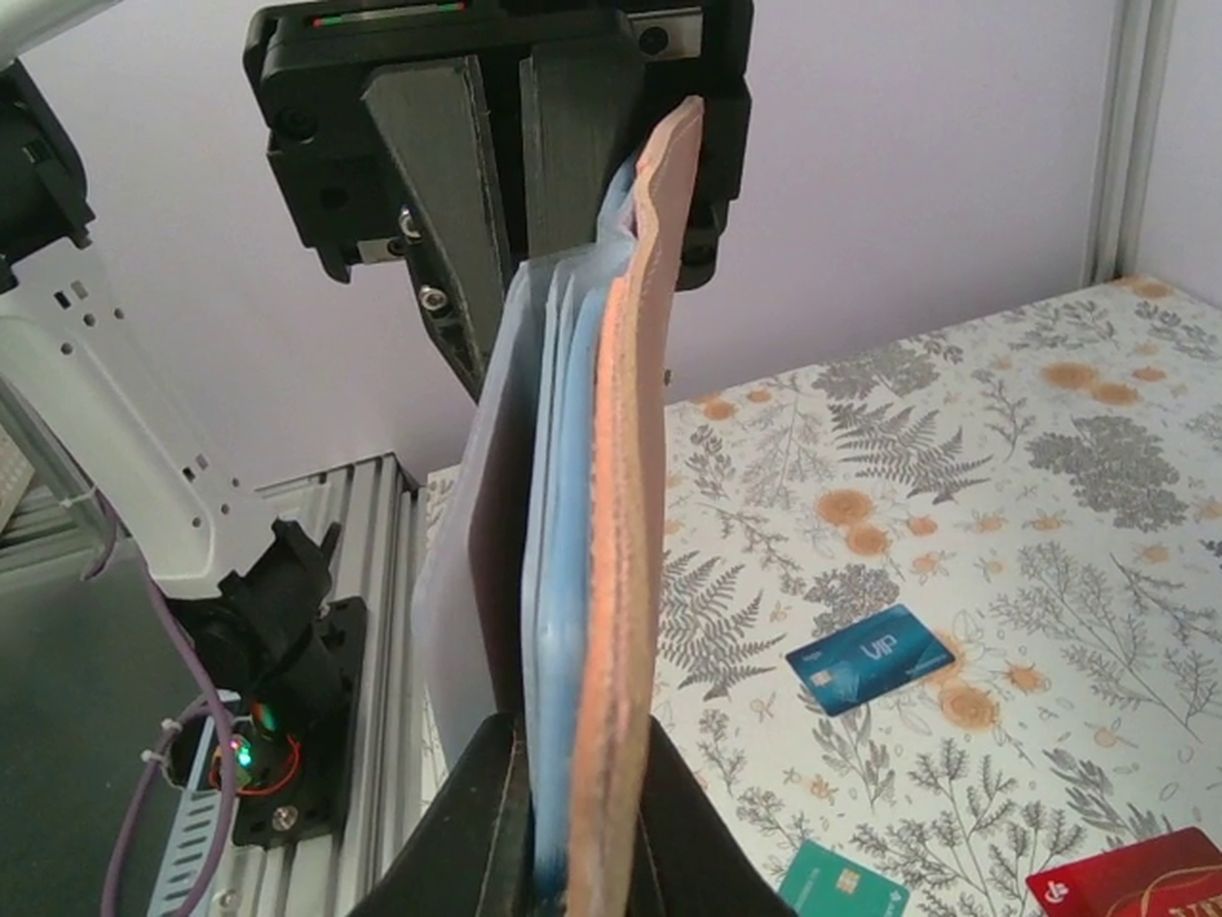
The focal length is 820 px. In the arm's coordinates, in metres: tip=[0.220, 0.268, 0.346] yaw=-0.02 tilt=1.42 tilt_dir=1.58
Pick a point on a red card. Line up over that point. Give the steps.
Red card: pixel (1165, 877)
Going straight down, the gripper lands at: (581, 757)
Error right in the image ~ 0.197 m
Error up in the image ~ 0.142 m (as if seen from straight overhead; perspective puts the point's pixel below the landing spot)
Image right, in the arm's axes = (cos(yaw), sin(yaw)) = (cos(-0.02), sin(-0.02)) = (1.000, -0.020)
Image up, in the arm's axes = (-sin(yaw), cos(yaw)) = (0.020, 1.000)
Move = error right * image right + error up * image up = 0.197 * (1.000, -0.020) + 0.142 * (0.020, 1.000) = (0.200, 0.138) m
Target = tip + move = (0.220, 0.268) + (0.200, 0.138) = (0.420, 0.406) m
Distance to move = sqrt(0.200**2 + 0.138**2) = 0.243 m
Lined up to begin with (within 0.02 m)? 0.243 >= 0.02, so no
